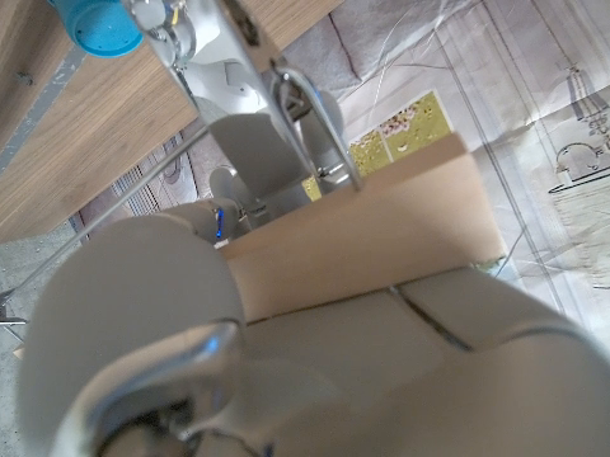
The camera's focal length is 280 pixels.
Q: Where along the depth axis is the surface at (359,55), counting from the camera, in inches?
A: 16.9in
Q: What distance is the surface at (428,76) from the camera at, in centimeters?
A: 39.8cm
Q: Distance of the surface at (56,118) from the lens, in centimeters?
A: 32.6cm
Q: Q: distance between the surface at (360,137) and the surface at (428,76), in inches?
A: 4.2in
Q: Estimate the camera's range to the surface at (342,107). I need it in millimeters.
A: 451mm
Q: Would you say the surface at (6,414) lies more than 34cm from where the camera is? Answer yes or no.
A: yes
